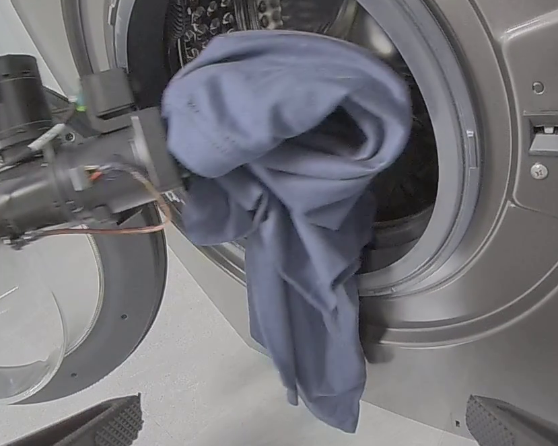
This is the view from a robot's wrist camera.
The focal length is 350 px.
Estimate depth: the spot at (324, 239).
Looks like 24.6 cm.
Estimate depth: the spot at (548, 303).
Looks like 18.0 cm.
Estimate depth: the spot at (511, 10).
Looks like 10.5 cm.
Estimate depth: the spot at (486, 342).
Looks like 24.2 cm.
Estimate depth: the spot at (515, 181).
Looks like 15.1 cm.
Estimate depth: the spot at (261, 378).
Looks like 65.4 cm.
